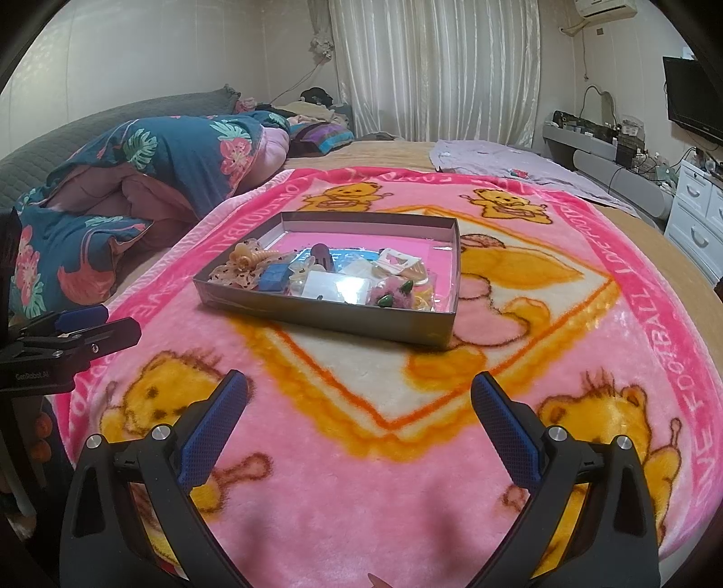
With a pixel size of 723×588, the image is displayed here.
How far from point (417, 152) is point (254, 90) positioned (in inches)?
78.67

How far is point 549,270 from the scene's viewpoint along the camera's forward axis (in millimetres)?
322

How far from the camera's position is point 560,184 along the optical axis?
2.173 feet

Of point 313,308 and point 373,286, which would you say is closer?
point 313,308

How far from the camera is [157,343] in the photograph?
26.1 cm

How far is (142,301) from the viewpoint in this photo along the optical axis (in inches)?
13.28

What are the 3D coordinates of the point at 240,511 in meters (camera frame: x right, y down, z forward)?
(-0.077, 0.139, 0.128)

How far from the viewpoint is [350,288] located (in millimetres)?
263

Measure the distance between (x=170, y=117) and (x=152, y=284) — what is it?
430 millimetres

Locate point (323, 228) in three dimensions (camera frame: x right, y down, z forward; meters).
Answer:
(-0.060, -0.116, 0.456)

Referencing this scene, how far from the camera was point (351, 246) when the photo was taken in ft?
1.338

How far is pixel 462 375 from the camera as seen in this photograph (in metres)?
0.211

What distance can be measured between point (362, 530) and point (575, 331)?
10.79 inches

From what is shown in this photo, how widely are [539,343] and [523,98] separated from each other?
2.933 metres

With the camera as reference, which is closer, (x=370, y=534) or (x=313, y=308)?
(x=370, y=534)

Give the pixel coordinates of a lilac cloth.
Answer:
(520, 168)

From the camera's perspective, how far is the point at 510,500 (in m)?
0.120

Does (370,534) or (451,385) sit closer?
(370,534)
